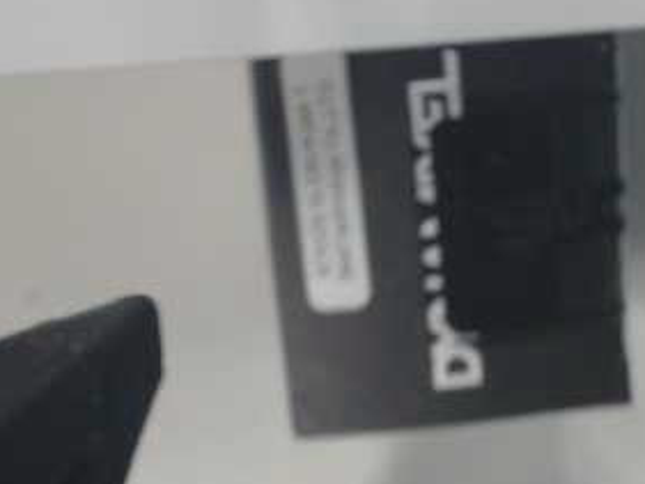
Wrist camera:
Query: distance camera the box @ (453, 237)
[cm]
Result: The camera is 19 cm from the box @ (453, 237).
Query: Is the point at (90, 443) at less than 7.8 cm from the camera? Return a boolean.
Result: False
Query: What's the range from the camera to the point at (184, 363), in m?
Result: Estimated at 0.25 m.
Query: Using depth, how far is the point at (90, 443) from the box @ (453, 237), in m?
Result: Approximately 0.07 m.
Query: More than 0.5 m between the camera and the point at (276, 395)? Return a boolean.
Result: False
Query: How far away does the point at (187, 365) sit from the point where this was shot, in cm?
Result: It's 25 cm away.
